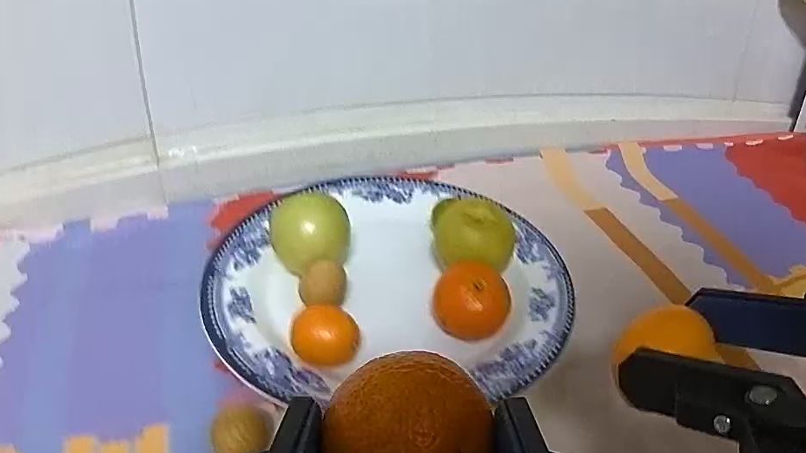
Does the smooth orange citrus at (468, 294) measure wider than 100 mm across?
Nope.
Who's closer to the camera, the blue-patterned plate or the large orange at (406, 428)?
The large orange.
